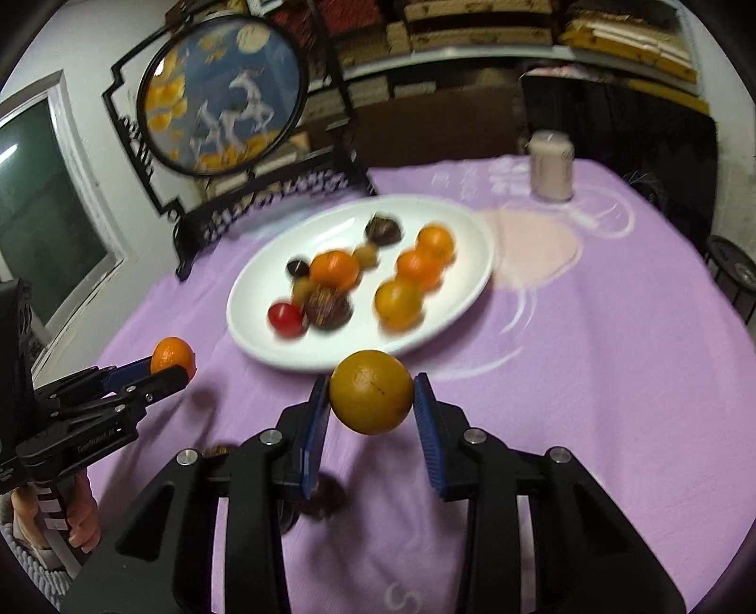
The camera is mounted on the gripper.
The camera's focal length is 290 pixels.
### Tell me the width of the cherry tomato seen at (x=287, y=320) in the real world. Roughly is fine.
Approximately 3 cm.

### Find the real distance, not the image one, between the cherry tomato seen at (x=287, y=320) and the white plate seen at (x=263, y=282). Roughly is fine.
Approximately 10 cm.

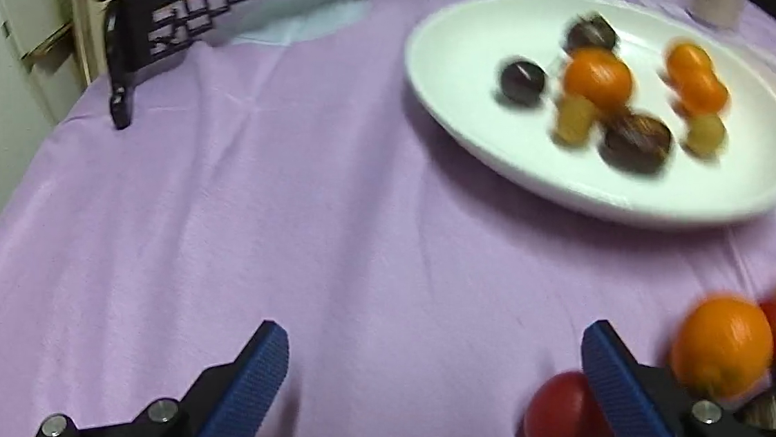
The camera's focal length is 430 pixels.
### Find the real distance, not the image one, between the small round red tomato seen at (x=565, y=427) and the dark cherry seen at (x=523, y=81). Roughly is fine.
Approximately 18 cm.

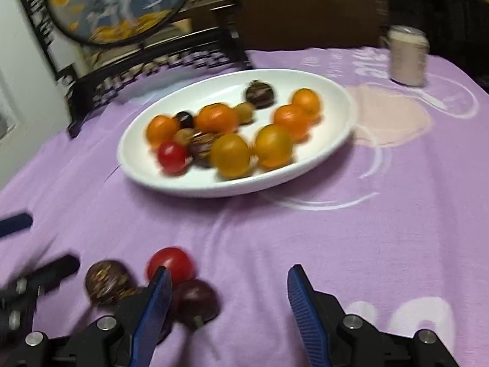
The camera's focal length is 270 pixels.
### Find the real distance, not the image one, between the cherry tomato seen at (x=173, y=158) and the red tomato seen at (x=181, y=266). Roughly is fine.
Approximately 11 cm.

